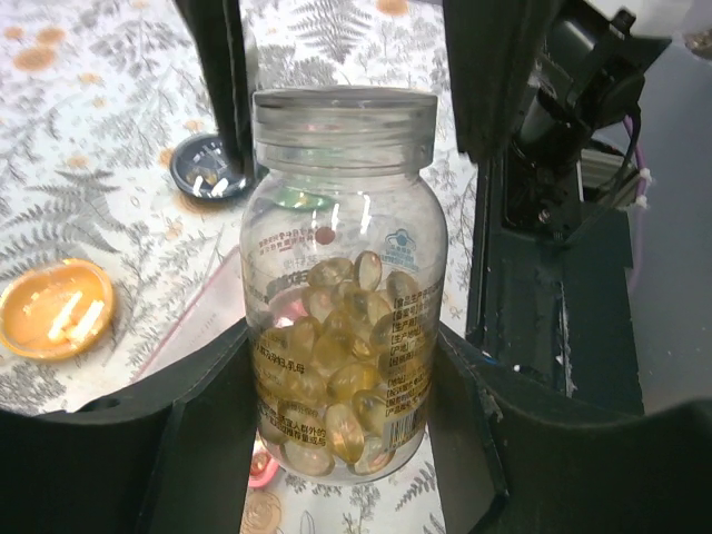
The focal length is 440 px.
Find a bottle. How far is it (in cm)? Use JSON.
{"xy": [345, 236], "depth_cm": 9.0}
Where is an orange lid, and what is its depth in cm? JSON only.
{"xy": [58, 308], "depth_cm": 30.4}
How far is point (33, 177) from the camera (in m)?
0.372
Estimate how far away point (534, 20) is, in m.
0.075
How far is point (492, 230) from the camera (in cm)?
37.9
